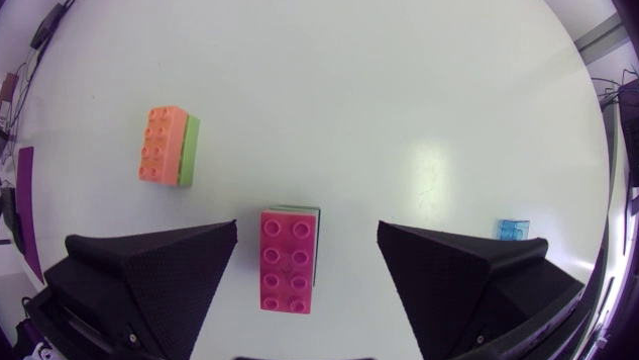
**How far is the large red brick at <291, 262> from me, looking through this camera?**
12.4cm

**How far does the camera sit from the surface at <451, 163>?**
19.0cm

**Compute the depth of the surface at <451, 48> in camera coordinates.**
19.3cm

